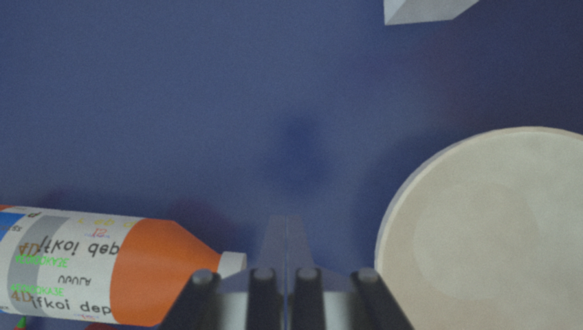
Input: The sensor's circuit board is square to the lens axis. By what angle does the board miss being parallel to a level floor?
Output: approx. 7°
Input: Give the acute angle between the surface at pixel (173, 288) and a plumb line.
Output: approx. 61°
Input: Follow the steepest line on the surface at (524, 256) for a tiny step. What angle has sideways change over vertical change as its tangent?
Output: approx. 90°
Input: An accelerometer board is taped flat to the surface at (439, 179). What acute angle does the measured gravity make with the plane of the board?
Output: approx. 53°
